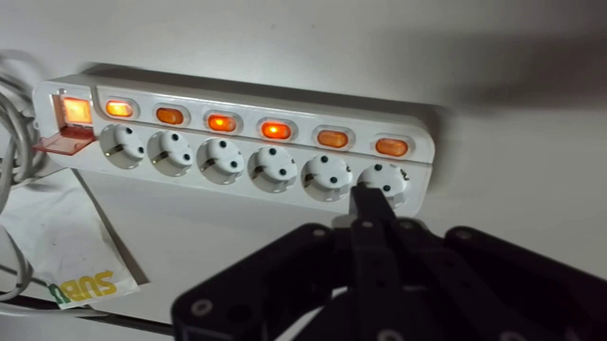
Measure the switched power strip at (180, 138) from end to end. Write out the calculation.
True span ≈ 31.5 cm
Endpoints: (36, 121), (431, 170)
Span in pixels = √((431 − 36)² + (170 − 121)²) = 398 px
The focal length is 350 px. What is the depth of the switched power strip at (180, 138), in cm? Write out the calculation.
Distance = focal length × true span / span in pixels = 350 × 31.5 / 398 = 27.7 cm
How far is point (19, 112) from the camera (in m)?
0.320
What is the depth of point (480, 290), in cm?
8.7
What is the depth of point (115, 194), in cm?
35.4
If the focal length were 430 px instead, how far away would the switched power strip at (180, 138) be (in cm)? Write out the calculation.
Distance = focal length × true span / span in pixels = 430 × 31.5 / 398 = 34.0 cm
